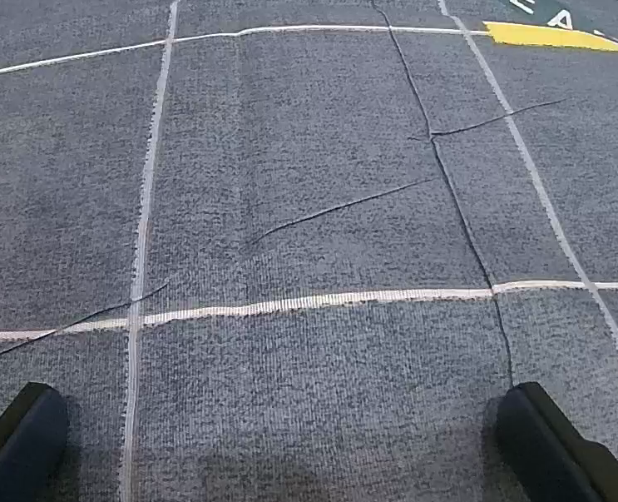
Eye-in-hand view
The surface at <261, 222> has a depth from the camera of 13.7 cm.
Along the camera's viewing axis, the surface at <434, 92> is 17.4 cm out.
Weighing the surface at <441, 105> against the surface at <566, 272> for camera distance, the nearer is the surface at <566, 272>.
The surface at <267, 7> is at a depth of 20.3 cm.
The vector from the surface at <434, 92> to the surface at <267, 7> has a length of 8.4 cm.
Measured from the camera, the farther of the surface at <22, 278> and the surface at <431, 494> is the surface at <22, 278>.
